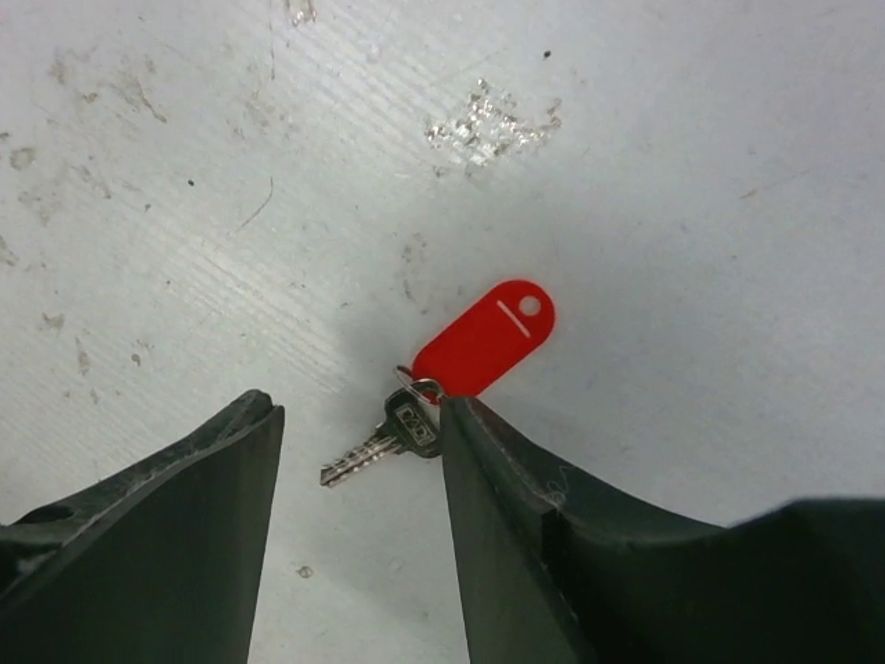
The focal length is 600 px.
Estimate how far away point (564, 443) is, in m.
0.186
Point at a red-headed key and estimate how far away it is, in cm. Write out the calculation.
Position in the image: (502, 328)
Edges: (439, 381), (545, 292)
Apparent size = √((545 − 439)² + (381 − 292)²) = 138 px
True size ≈ 4.2 cm
Distance from the camera = focal length × true size ÷ apparent size = 600 × 4.2 ÷ 138 = 18.3 cm
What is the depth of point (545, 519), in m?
0.070
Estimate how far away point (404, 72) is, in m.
0.172
